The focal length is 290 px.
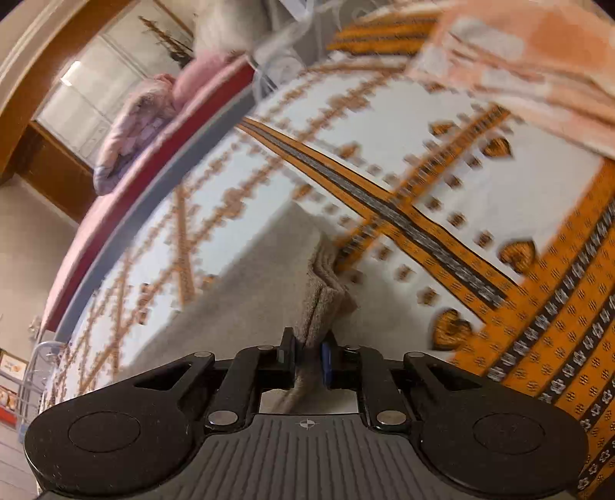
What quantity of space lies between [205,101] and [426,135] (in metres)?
1.04

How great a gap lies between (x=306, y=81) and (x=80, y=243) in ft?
4.69

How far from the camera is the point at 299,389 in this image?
0.14 metres

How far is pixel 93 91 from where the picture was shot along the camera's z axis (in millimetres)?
2273

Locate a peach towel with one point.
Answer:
(519,57)

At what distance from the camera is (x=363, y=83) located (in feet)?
1.13

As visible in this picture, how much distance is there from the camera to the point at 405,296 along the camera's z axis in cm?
16.2

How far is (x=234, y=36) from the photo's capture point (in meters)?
0.89

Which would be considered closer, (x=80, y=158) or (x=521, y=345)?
(x=521, y=345)

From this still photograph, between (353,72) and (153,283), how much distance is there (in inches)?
18.23

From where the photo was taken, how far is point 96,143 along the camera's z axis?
2661 mm

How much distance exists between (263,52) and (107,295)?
880 mm

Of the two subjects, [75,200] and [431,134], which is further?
[75,200]

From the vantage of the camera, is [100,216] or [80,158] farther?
[80,158]

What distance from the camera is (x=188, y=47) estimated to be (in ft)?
7.88

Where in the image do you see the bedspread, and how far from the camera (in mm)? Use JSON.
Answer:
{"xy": [442, 162], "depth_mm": 195}

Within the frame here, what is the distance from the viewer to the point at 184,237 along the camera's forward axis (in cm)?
40.3

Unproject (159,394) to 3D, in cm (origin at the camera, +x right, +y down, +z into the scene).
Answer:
(-3.7, 3.2, 6.0)

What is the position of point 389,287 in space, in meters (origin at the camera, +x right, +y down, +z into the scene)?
(0.050, 0.013, 0.172)
